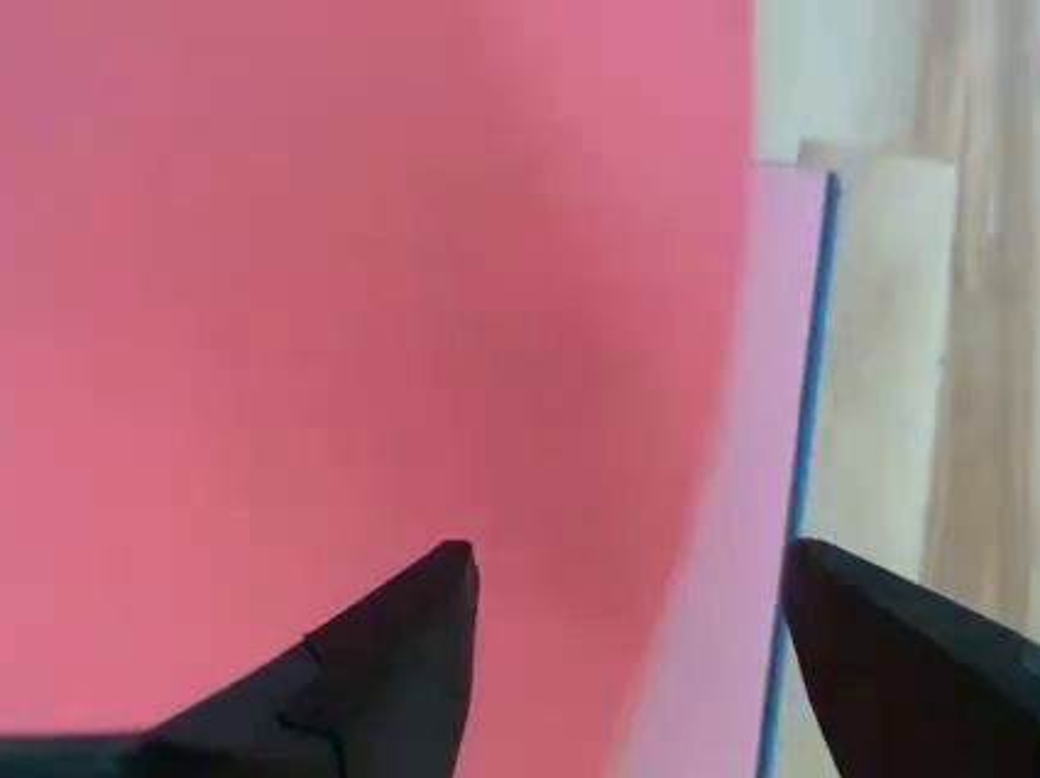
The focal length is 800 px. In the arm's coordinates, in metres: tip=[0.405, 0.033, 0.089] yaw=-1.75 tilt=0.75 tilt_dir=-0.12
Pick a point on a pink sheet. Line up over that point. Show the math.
Pink sheet: pixel (723, 708)
Going straight down, the gripper lands at: (633, 660)
Error right in the image ≈ 0.020 m
Error up in the image ≈ -0.011 m
Image right, in the arm's axes = (cos(yaw), sin(yaw)) = (cos(-1.75), sin(-1.75)) = (-0.178, -0.984)
Image up, in the arm's axes = (-sin(yaw), cos(yaw)) = (0.984, -0.178)
Move = error right × image right + error up × image up = 0.020 × (-0.178, -0.984) + (-0.011) × (0.984, -0.178) = (-0.014, -0.018) m
New position = tip + move = (0.405, 0.033) + (-0.014, -0.018) = (0.391, 0.015) m
Length of the move = √((-0.014)² + (-0.018)²) = 0.023 m
Lined up before the move (within 0.02 m)? 0.023 ≥ 0.02, so no
